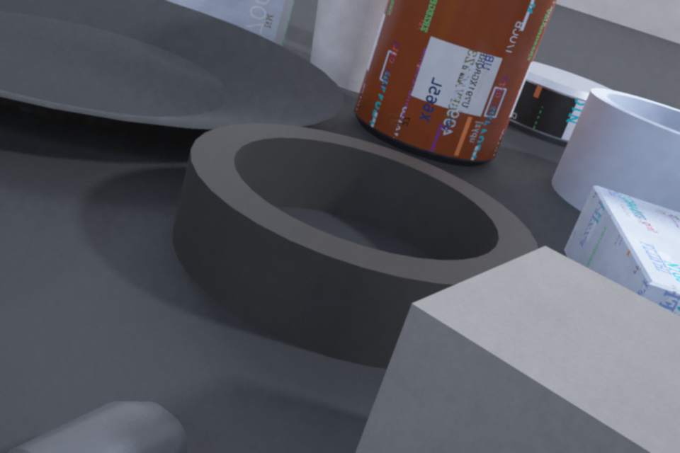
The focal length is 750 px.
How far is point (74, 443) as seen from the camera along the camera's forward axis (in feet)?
0.350

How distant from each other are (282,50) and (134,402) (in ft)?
0.952

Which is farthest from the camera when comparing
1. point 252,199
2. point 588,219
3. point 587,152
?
point 587,152

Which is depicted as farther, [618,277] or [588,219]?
[588,219]

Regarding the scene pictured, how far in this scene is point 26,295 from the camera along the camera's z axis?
16.0cm

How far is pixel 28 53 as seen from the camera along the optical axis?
0.302 metres

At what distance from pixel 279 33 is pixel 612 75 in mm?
637

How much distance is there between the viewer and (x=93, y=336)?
0.504ft

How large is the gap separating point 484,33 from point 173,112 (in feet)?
0.445

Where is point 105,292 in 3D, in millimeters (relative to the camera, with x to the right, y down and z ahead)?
(-53, 15, 169)

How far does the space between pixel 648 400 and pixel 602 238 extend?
15.7cm

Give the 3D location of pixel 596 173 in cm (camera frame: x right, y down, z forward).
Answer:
(11.5, -2.4, 33.6)

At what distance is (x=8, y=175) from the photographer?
0.208 metres

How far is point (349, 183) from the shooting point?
0.248 metres

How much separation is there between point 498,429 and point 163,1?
368 mm

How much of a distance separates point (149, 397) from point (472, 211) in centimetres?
12.1

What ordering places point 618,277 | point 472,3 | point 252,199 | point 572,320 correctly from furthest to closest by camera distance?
point 472,3 → point 618,277 → point 252,199 → point 572,320

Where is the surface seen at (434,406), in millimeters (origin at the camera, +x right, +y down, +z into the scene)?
(13, 24, 102)

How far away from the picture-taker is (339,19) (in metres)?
0.417

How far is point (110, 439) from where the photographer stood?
10.9 cm

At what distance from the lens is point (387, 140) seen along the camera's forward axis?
349mm

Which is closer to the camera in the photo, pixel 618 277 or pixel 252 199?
pixel 252 199
